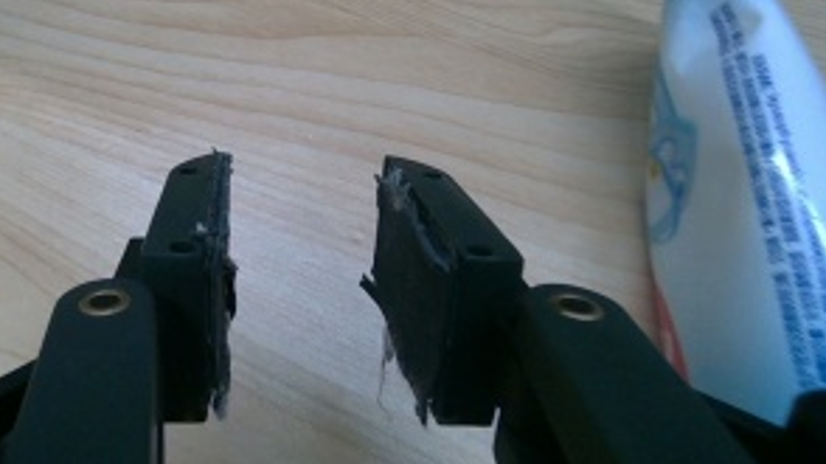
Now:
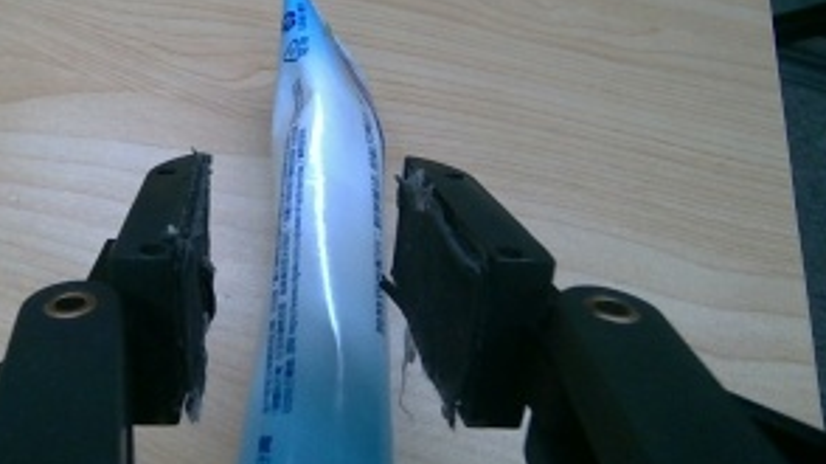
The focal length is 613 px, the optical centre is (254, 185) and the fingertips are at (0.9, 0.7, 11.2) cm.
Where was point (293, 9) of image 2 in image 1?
out of view
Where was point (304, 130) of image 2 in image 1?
[762, 57]
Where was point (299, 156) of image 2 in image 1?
[766, 85]
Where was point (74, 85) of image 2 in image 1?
[354, 27]
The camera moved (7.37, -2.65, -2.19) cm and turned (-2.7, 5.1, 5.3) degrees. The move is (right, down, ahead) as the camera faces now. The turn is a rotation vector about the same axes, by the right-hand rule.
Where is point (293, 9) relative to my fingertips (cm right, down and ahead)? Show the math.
In image 1: out of view, so can't triangulate
Depth ≈ 16.8 cm
Right of the camera = (x - centre x) × depth / focal length = (293 - 254) × 16.8 / 613 = 1.1 cm
Down from the camera = (y - centre y) × depth / focal length = (9 - 185) × 16.8 / 613 = -4.8 cm
From the fingertips = (right, down, depth) - fingertips = (1.1, -4.8, 16.8) - (0.9, 0.7, 11.2) = (0.2, -5.5, 5.6) cm
Would closing now pinch that exact spot? no
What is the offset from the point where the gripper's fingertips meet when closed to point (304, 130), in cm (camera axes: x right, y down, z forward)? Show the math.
In image 1: (762, 57)
Lens distortion: small
Without the rotation = (762, 57) rotated by (2.7, -5.1, -5.3) degrees = (667, -6)
Shift in x = 667 - 304 = 363 px
Pixels from centre = 667 - 254 = 413 px
Depth = (focal length × move right - pixels from centre × move ahead) / shift = (613 × 7.37 - 413 × (-2.19)) / 363 = (4517.81 - (-904.47)) / 363 = 5422.28 / 363 = 14.9 cm
Right of the camera = (x - centre x) × depth / focal length = (304 - 254) × 14.9 / 613 = 1.2 cm
Down from the camera = (y - centre y) × depth / focal length = (130 - 185) × 14.9 / 613 = -1.3 cm
From the fingertips = (right, down, depth) - fingertips = (1.2, -1.3, 14.9) - (0.9, 0.7, 11.2) = (0.3, -2.0, 3.7) cm
Would closing now pinch that exact spot? no
